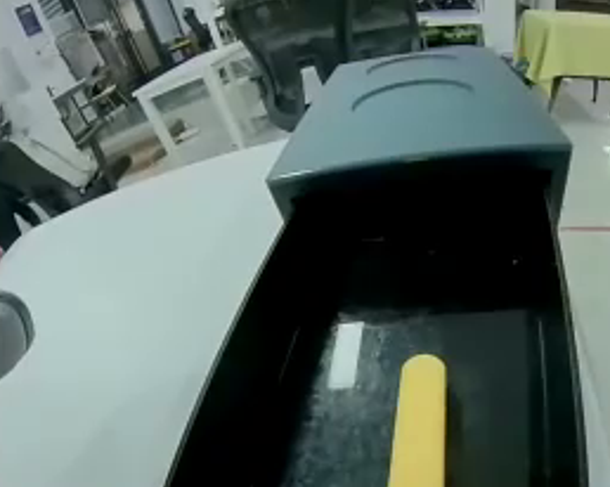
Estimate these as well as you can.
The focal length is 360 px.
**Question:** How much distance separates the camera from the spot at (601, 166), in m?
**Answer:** About 1.530 meters.

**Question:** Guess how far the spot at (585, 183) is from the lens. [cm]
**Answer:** About 145.5 centimeters.

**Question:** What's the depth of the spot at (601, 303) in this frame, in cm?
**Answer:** About 92.8 centimeters.

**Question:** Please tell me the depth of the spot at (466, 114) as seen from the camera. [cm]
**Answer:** About 19.1 centimeters.

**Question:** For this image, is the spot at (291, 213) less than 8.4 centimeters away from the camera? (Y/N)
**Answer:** N.

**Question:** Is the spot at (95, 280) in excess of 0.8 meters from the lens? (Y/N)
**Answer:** N.

